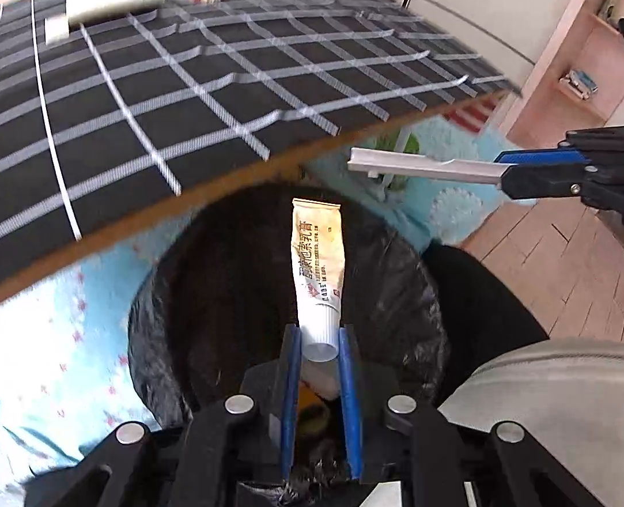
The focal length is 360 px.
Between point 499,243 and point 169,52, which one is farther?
point 499,243

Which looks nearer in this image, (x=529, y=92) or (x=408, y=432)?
(x=408, y=432)

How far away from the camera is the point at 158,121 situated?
169mm

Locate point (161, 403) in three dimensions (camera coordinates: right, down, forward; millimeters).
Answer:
(-96, 96, 196)

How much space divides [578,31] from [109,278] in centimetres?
194.8

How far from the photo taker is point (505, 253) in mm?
1272

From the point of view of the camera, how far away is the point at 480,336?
14.85 inches

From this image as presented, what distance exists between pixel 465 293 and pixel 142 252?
42.5cm

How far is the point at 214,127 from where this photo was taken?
0.175m

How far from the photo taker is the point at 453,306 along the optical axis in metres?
0.437

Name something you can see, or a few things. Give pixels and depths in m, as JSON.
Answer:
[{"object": "strip", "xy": [423, 165], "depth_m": 0.175}, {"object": "black-bagged trash bin", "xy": [204, 293], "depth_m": 0.266}]

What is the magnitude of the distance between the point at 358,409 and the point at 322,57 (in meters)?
0.266

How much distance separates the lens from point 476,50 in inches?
56.59

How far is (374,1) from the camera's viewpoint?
42.5 cm

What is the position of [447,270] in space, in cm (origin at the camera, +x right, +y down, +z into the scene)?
(20.2, 2.6, 50.2)

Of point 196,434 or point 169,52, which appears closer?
point 196,434

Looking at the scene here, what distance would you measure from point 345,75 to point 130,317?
0.245 metres

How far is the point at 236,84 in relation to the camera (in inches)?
8.09
